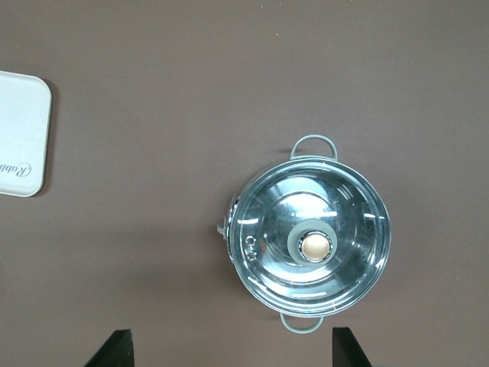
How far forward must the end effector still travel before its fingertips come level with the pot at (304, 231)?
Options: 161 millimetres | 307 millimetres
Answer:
307 millimetres
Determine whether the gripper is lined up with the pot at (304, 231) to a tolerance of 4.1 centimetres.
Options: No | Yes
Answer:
No
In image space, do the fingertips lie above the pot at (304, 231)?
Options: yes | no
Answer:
no
